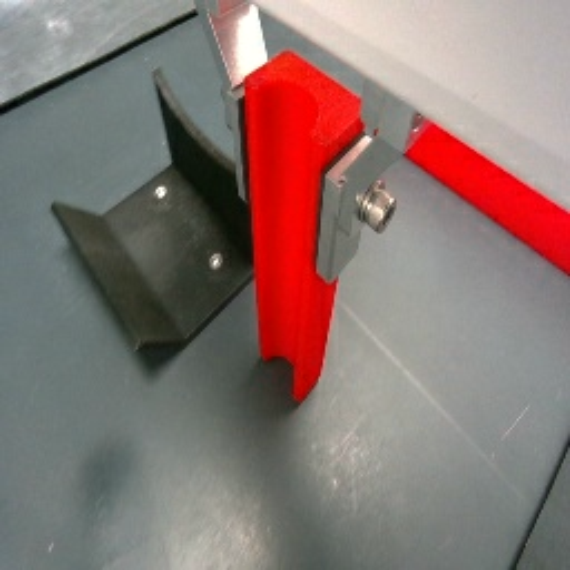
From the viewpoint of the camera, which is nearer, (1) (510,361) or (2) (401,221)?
(1) (510,361)

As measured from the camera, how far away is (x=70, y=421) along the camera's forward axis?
0.220m

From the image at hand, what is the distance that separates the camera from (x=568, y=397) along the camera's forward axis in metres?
0.233

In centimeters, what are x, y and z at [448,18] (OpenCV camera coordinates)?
(2.9, -3.4, 5.9)

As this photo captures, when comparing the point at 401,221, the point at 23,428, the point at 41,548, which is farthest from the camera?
the point at 401,221

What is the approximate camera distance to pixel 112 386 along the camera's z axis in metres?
0.231

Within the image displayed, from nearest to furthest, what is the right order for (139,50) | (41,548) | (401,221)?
(41,548) → (401,221) → (139,50)

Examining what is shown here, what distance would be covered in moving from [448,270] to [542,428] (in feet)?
0.333

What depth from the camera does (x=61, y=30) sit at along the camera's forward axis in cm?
36.9

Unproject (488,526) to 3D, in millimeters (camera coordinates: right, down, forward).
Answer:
(122, 105, 199)

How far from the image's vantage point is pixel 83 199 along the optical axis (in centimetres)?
30.2

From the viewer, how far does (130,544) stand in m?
0.192

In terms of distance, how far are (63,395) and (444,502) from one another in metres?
0.245

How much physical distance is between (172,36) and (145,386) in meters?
0.340

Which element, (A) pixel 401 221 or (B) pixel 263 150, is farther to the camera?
(A) pixel 401 221

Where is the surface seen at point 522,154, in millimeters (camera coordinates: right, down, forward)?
(43, -17, 60)

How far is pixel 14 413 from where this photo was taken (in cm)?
22.2

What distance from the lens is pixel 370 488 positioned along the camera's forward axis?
0.207 meters

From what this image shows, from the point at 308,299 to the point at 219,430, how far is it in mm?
100

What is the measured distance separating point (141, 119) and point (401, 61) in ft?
1.116

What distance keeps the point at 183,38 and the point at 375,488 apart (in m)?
0.418

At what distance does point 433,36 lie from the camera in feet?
0.204
